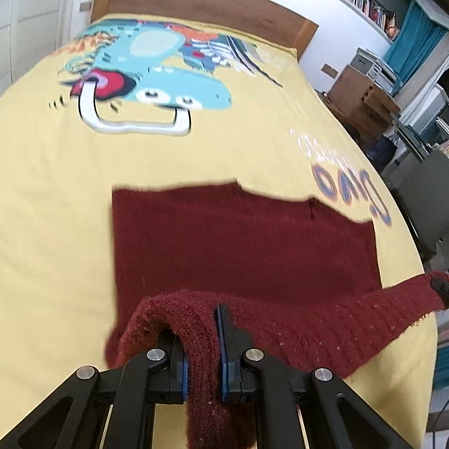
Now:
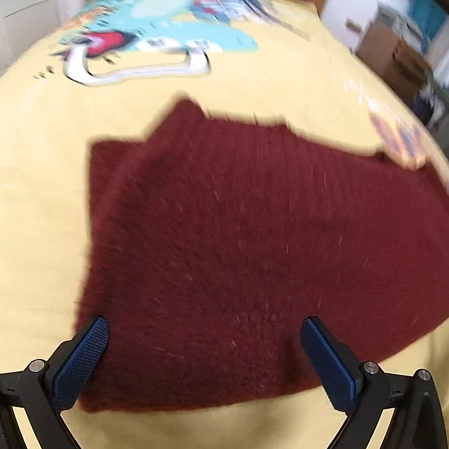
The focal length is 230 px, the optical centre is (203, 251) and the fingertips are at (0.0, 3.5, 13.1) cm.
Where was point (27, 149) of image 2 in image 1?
[56, 178]
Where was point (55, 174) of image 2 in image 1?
[83, 203]
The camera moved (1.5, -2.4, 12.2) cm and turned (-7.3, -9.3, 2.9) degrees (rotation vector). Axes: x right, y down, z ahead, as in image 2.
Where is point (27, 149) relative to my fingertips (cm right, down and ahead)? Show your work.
Same point in image 1: (56, 178)
Lens distortion: too large to triangulate
Estimated depth ~ 18.9 cm
Right of the camera ~ -20.5 cm
Down from the camera ~ -11.9 cm
From the fingertips = (right, down, depth) - fingertips = (-20.5, -11.9, 18.9) - (0.0, 3.5, 13.1) = (-20.5, -15.4, 5.8) cm
Would closing now pinch that exact spot? no
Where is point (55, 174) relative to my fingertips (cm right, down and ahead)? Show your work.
Same point in image 1: (83, 203)
Lens distortion: too large to triangulate
Estimated depth ~ 18.0 cm
Right of the camera ~ -14.4 cm
Down from the camera ~ -7.5 cm
From the fingertips = (right, down, depth) - fingertips = (-14.4, -7.5, 18.0) - (0.0, 3.5, 13.1) = (-14.4, -11.0, 4.9) cm
Would closing now pinch that exact spot? no
